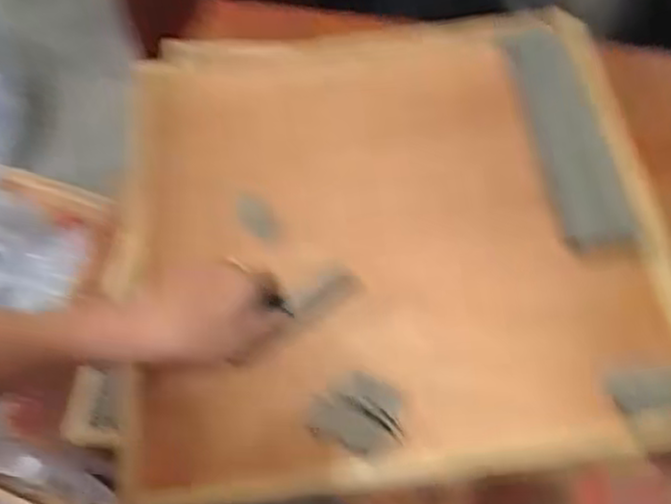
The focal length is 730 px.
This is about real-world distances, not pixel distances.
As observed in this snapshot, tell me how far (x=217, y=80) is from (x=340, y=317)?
0.274m

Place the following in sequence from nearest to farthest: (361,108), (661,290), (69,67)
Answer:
(661,290)
(361,108)
(69,67)

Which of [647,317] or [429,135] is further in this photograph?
[429,135]

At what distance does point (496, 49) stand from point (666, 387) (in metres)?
0.340

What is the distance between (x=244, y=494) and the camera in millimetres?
453

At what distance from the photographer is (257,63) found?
68.5 centimetres

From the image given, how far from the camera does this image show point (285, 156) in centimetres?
63.5

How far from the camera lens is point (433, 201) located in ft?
1.998

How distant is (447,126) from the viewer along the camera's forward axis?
25.31 inches

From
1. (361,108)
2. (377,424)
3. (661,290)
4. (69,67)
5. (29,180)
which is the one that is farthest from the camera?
(69,67)

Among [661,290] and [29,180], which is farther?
[29,180]

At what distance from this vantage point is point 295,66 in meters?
0.678

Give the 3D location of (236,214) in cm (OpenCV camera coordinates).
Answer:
(-8.1, -3.1, 60.2)

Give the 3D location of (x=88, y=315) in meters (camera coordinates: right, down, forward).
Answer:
(-0.146, 0.038, 0.438)

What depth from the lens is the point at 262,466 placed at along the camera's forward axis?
46.8 centimetres

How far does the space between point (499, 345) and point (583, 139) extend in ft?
0.665

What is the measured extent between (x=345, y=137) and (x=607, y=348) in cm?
28.4

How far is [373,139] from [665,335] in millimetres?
288

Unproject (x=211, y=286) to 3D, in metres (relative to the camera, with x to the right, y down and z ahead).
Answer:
(-0.086, 0.024, 0.507)

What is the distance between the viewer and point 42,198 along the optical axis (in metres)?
1.067

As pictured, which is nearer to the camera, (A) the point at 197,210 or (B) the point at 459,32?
(A) the point at 197,210

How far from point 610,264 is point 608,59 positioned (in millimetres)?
230

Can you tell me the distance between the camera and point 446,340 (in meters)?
0.535
